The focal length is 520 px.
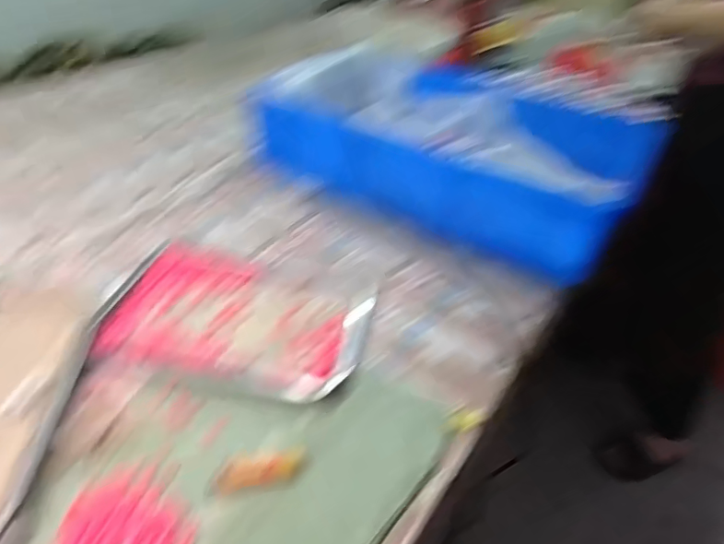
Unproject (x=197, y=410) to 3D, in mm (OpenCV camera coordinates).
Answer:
(-173, 146, 544)

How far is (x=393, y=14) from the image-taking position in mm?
1996

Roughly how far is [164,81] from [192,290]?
0.944 meters

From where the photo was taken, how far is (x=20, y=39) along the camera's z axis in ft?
6.415

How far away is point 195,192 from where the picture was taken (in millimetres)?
910

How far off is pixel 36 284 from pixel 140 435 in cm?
27.9

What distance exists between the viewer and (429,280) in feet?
2.383

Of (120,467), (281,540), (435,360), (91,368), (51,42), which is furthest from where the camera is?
(51,42)

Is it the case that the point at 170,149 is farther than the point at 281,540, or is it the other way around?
the point at 170,149

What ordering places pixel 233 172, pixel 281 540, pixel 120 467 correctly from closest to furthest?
pixel 281 540 → pixel 120 467 → pixel 233 172

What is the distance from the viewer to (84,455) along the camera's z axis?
49.2 centimetres

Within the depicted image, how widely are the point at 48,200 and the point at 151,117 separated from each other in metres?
0.406

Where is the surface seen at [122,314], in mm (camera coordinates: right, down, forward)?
(-291, 52, 625)

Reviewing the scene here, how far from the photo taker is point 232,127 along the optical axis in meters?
1.088

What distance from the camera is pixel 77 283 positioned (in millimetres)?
671

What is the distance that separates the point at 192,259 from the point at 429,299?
33.7 centimetres

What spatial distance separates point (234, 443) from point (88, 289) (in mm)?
314

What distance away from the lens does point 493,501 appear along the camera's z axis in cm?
117.1

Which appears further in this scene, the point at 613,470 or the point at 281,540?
the point at 613,470

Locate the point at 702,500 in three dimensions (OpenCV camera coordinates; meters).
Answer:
(0.802, 0.537, 1.214)

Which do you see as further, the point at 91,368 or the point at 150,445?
the point at 91,368

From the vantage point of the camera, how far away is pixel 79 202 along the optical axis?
83.2cm

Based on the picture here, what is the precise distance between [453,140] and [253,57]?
2.663 feet
